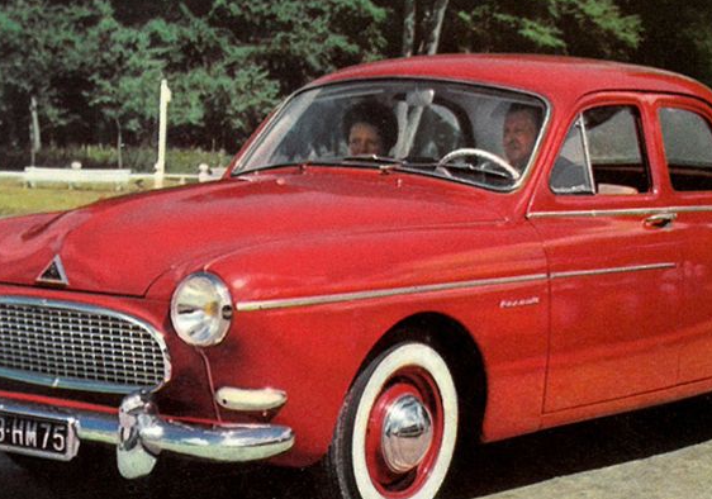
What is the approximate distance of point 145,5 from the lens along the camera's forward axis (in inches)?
2020

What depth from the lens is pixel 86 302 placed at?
555 centimetres

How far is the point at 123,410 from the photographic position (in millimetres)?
5298

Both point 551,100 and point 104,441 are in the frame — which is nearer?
point 104,441

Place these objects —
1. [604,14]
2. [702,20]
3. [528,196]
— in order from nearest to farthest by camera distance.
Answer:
[528,196] < [604,14] < [702,20]

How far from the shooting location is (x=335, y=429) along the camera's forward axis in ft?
17.8

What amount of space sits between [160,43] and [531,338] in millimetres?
45182

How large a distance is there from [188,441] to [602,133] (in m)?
2.64

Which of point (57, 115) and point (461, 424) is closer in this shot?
point (461, 424)

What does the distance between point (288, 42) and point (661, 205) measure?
42384 millimetres

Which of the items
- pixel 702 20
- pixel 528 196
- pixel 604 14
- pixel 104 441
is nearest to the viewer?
pixel 104 441

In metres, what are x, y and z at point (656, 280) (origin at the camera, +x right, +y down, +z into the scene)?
(1.29, 0.13, 6.80)

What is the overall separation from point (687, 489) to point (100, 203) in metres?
2.64

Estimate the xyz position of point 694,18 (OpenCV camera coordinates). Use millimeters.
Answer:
(11659, -7955, 54314)

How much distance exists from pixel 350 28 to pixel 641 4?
32.9ft

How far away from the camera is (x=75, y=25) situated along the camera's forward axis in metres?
51.2

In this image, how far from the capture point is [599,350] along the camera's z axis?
646cm

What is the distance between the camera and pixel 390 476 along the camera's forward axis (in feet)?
18.8

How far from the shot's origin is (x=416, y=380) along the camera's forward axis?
5.78 m

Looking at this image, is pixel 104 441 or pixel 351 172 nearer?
pixel 104 441

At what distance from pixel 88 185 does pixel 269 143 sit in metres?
33.2

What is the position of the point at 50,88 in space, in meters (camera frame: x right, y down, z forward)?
(-9.91, -5.24, 51.72)

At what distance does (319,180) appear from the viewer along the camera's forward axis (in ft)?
21.8
